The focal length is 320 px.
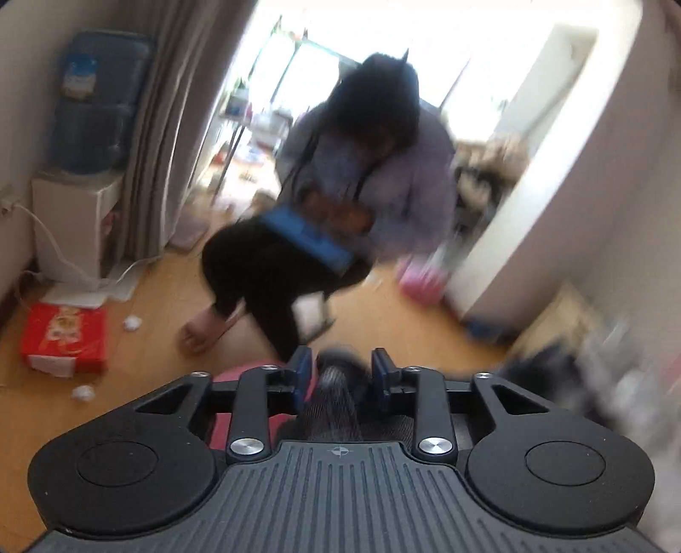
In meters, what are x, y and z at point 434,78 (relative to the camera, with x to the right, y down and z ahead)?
(0.792, -1.755, 2.276)

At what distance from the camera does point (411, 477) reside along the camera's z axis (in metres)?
0.05

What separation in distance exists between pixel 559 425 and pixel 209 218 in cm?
142.1

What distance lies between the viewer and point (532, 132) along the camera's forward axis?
1782 mm

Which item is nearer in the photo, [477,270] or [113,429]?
[113,429]

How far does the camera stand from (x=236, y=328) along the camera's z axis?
0.94 m

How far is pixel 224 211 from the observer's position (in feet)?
4.54

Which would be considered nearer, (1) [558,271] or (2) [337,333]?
(2) [337,333]

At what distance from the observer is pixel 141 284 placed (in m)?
0.86

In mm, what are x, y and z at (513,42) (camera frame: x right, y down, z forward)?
(1367, -1910, 1735)

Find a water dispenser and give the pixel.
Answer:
(85, 141)

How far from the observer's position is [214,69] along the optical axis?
716 millimetres

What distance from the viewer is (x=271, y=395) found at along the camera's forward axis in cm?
9.3

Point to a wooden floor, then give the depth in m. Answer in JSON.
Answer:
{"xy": [162, 298], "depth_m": 0.874}

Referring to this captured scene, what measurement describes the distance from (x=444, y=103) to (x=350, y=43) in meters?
0.97

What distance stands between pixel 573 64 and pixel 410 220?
225.1 centimetres

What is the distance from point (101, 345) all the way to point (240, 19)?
37.13 inches

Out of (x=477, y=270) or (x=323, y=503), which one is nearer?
(x=323, y=503)

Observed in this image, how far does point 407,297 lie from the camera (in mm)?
1634
